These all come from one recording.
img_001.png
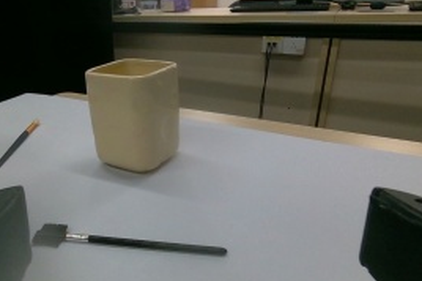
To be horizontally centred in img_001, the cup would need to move right.
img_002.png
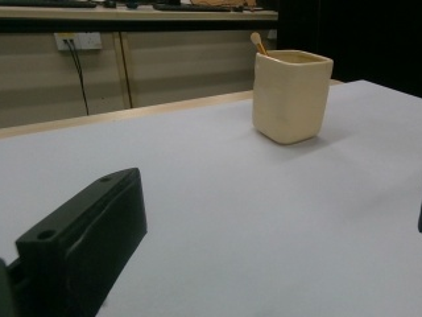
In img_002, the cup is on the right.
